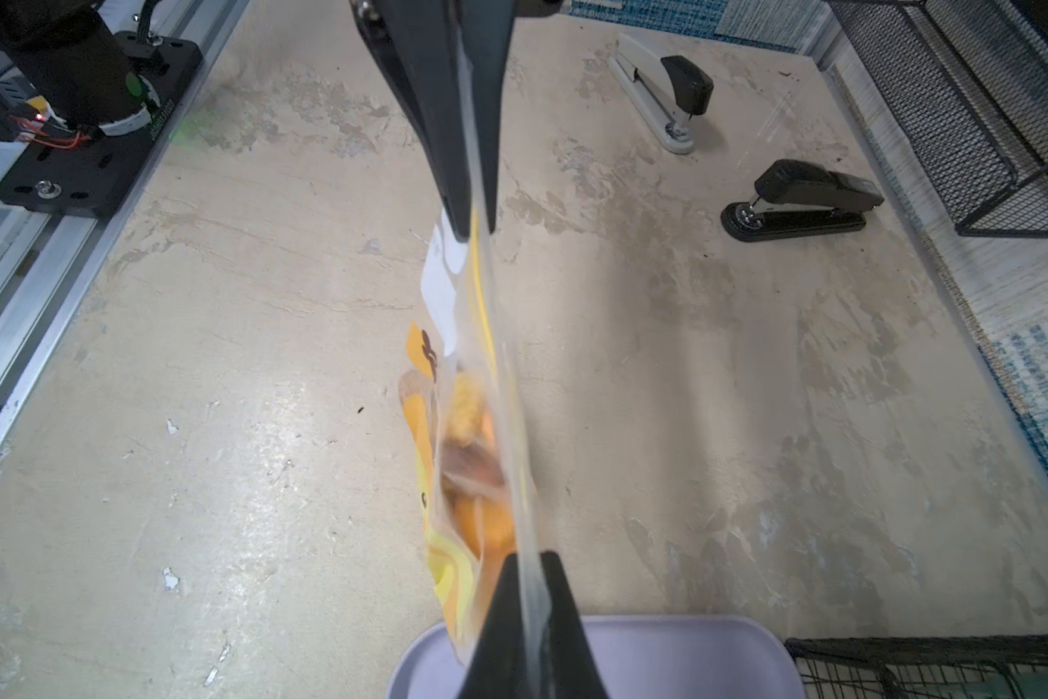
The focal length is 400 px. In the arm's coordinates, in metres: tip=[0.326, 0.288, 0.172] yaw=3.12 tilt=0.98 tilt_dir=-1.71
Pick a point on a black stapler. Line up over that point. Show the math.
Black stapler: at (808, 199)
Spot straight below the gripper: (485, 589)
Offset right in the picture ≈ 0.266 m
Offset up in the picture ≈ 0.289 m
Picture right, in the arm's axes = (cos(yaw), sin(yaw)) = (cos(3.12), sin(3.12)) = (-1.000, 0.022)
Picture up, in the arm's axes = (-sin(yaw), cos(yaw)) = (-0.022, -1.000)
Move = offset right · picture right + offset up · picture up = 0.266 · (-1.000, 0.022) + 0.289 · (-0.022, -1.000) = (-0.272, -0.283) m
New position = tip + move = (0.326, 0.288) + (-0.272, -0.283) = (0.054, 0.005) m
Length of the move = √((-0.272)² + (-0.283)²) = 0.393 m
Lined up before the move (within 0.02 m)? 0.393 ≥ 0.02, so no
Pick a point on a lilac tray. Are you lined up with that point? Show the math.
Lilac tray: at (686, 663)
Spot straight below the gripper: (485, 589)
Offset right in the picture ≈ 0.117 m
Offset up in the picture ≈ -0.033 m
Picture right, in the arm's axes = (cos(yaw), sin(yaw)) = (cos(3.12), sin(3.12)) = (-1.000, 0.022)
Picture up, in the arm's axes = (-sin(yaw), cos(yaw)) = (-0.022, -1.000)
Move = offset right · picture right + offset up · picture up = 0.117 · (-1.000, 0.022) + (-0.033) · (-0.022, -1.000) = (-0.116, 0.036) m
New position = tip + move = (0.326, 0.288) + (-0.116, 0.036) = (0.210, 0.324) m
Length of the move = √((-0.116)² + 0.036²) = 0.121 m
Lined up (within 0.02 m)? 0.121 ≥ 0.02, so no
